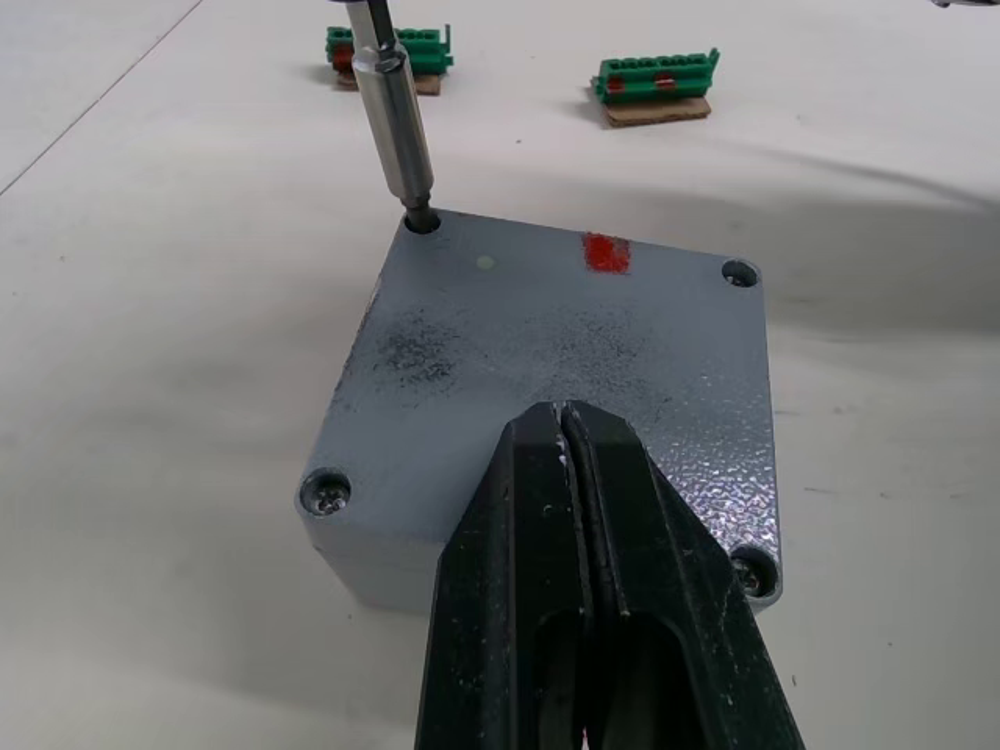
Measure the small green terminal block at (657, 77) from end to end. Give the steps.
Physical size ≈ 4.6 cm
Endpoints: (593, 84), (713, 72)
Apparent size = sqrt((713 - 593)^2 + (84 - 72)^2) = 121 px
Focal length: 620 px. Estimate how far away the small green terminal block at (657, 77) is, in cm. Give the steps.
Distance = focal length * physical size / apparent size = 620 * 4.6 / 121 = 23.6 cm
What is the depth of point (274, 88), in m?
0.236
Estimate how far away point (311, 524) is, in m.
0.091
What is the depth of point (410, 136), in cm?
11.4
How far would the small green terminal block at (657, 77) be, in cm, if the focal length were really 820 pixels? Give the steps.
Distance = focal length * physical size / apparent size = 820 * 4.6 / 121 = 31.2 cm
